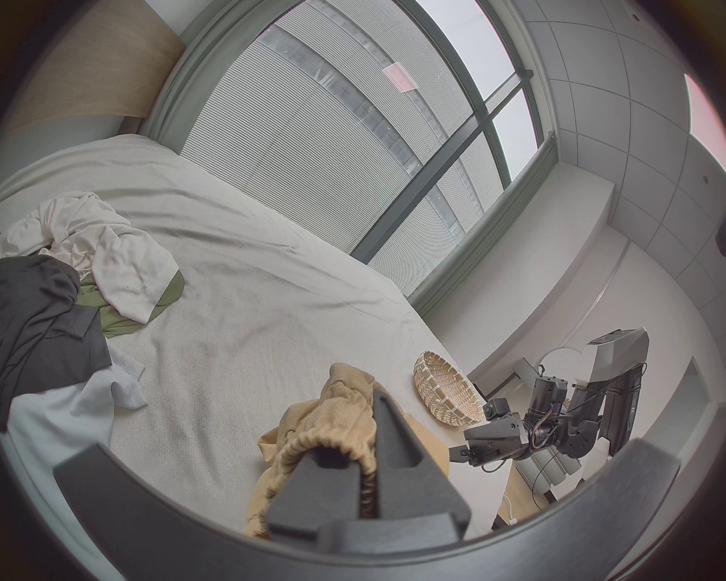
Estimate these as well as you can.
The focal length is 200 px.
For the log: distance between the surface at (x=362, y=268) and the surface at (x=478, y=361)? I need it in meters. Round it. Around 1.39 meters, point to point.
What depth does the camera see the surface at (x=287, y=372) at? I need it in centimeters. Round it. About 30 centimeters.
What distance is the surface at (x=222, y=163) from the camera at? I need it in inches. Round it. I'd say 31 inches.
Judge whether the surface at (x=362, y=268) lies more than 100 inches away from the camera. no
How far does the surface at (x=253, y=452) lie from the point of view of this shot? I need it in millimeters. The camera is 168 millimeters from the surface at (x=253, y=452).
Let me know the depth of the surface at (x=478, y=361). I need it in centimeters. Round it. 160 centimeters from the camera.
